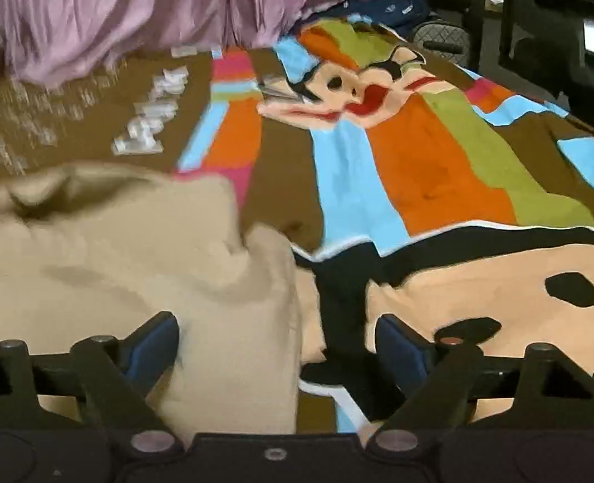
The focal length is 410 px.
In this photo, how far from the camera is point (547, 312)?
0.18 metres

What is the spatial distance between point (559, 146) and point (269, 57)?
2.308 ft

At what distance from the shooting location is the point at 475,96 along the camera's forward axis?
1.731 feet

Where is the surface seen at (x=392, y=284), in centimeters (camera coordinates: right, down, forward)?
(6.3, 2.9, 27.1)

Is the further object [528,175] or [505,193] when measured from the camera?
[528,175]

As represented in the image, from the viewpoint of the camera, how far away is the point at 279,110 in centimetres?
60.2

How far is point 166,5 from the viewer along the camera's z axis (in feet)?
3.32

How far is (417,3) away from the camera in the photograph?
41.47 inches

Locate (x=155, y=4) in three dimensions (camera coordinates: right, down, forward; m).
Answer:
(-0.386, -0.652, 0.968)

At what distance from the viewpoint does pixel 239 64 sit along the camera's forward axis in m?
0.85

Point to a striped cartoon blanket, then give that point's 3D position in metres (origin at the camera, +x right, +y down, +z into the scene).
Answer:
(438, 171), at (0.133, -0.064, 0.368)

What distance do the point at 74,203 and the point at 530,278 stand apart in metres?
0.33

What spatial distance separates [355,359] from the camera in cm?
19.0

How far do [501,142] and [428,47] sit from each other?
736mm

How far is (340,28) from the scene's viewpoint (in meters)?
0.92

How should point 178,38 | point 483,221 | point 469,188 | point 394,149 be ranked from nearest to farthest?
point 483,221 < point 469,188 < point 394,149 < point 178,38

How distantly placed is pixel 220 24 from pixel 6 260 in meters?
1.13

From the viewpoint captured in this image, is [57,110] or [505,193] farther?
[57,110]
